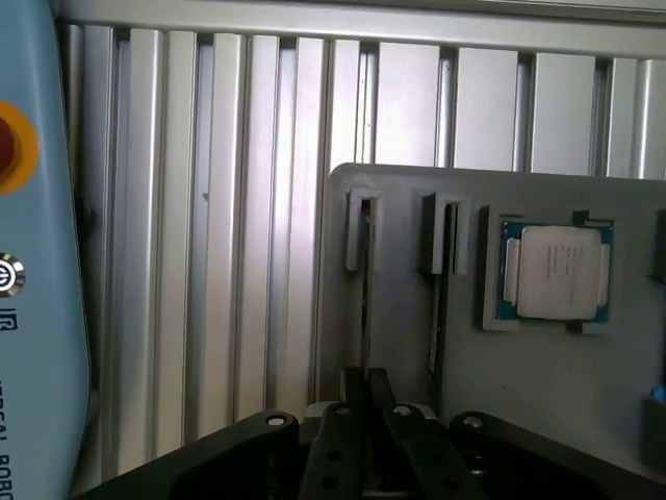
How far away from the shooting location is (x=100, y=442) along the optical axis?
20.0 centimetres

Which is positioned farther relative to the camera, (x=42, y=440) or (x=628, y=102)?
(x=628, y=102)

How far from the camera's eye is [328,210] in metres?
0.20

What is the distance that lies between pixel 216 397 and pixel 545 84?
0.745ft

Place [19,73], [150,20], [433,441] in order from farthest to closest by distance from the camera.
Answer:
[150,20] → [19,73] → [433,441]

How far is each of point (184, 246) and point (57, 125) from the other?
0.07 m

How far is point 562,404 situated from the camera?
20.0 centimetres

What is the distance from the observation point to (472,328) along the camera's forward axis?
0.646 feet

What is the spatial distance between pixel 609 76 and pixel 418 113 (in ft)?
0.33

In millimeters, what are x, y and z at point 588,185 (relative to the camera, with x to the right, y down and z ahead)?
(125, -34, 198)

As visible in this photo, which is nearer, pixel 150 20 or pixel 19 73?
pixel 19 73

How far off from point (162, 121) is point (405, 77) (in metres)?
0.12

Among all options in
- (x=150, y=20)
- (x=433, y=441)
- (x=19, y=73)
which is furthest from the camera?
(x=150, y=20)

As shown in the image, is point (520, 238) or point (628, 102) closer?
point (520, 238)

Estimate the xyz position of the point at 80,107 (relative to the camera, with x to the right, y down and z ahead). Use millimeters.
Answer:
(-122, -71, 196)

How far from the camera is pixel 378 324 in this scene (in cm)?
19.6

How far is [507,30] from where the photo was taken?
7.98 inches

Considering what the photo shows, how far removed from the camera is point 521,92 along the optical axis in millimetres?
207

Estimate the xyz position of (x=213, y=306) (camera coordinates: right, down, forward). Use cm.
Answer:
(-5.8, 2.6, 20.2)

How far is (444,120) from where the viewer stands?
0.20 m

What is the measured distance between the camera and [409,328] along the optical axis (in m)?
0.20

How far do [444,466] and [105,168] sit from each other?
7.72 inches

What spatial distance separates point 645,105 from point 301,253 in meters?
0.19
